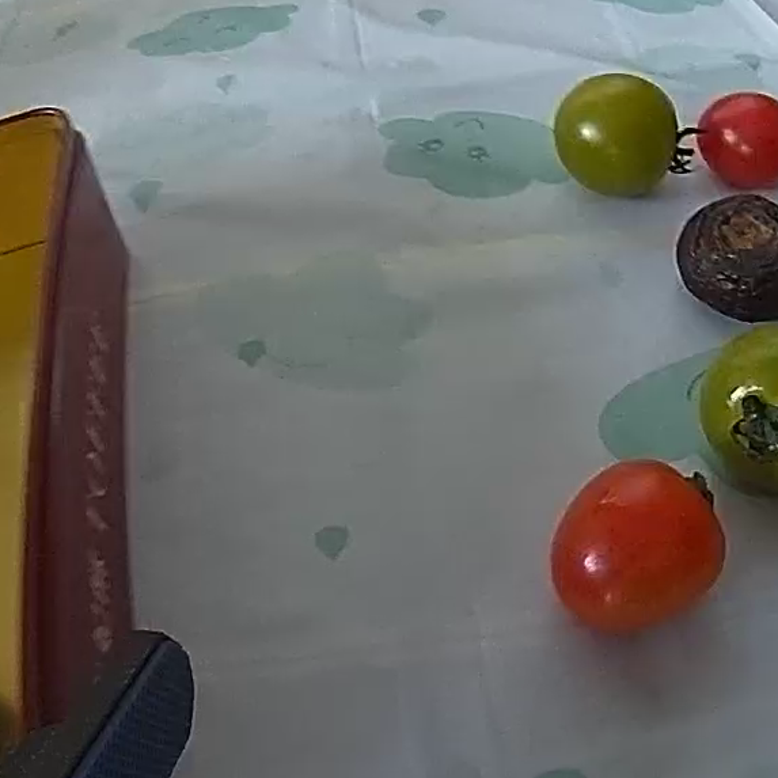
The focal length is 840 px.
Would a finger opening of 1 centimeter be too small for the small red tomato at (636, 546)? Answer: Yes
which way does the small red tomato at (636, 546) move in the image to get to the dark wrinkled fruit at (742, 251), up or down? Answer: Up
